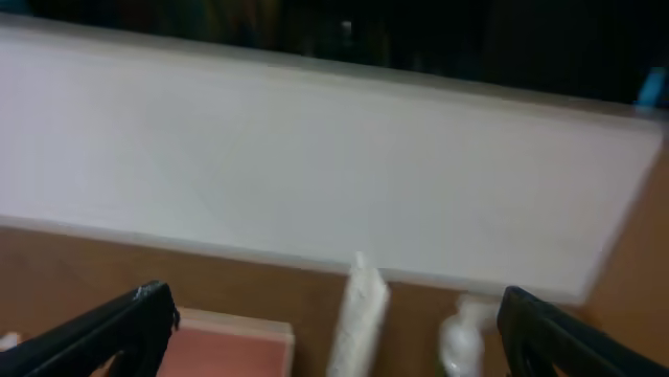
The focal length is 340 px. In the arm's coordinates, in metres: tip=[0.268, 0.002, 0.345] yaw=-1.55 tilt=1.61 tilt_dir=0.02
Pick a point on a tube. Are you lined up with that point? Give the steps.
Tube: at (356, 313)
Spot straight below the gripper: below the picture
Gap right in the picture ≈ 0.045 m
Gap up in the picture ≈ 0.223 m
Picture right, in the arm's axes = (cos(yaw), sin(yaw)) = (cos(-1.55), sin(-1.55)) = (0.021, -1.000)
Picture up, in the arm's axes = (-sin(yaw), cos(yaw)) = (1.000, 0.021)
Move = gap right × picture right + gap up × picture up = 0.045 × (0.021, -1.000) + 0.223 × (1.000, 0.021) = (0.224, -0.040) m
Target = tip + move = (0.268, 0.002) + (0.224, -0.040) = (0.492, -0.038) m
Distance to move = √(0.224² + (-0.040)²) = 0.228 m
Lined up (within 0.02 m)? 0.228 ≥ 0.02, so no
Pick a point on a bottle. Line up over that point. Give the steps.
Bottle: at (466, 335)
Spot straight below the gripper: below the picture
Gap right in the picture ≈ 0.173 m
Gap up in the picture ≈ 0.219 m
Picture right, in the arm's axes = (cos(yaw), sin(yaw)) = (cos(-1.55), sin(-1.55)) = (0.021, -1.000)
Picture up, in the arm's axes = (-sin(yaw), cos(yaw)) = (1.000, 0.021)
Move = gap right × picture right + gap up × picture up = 0.173 × (0.021, -1.000) + 0.219 × (1.000, 0.021) = (0.223, -0.168) m
Target = tip + move = (0.268, 0.002) + (0.223, -0.168) = (0.491, -0.166) m
Distance to move = √(0.223² + (-0.168)²) = 0.279 m
Lined up already (within 0.02 m)? 0.279 ≥ 0.02, so no
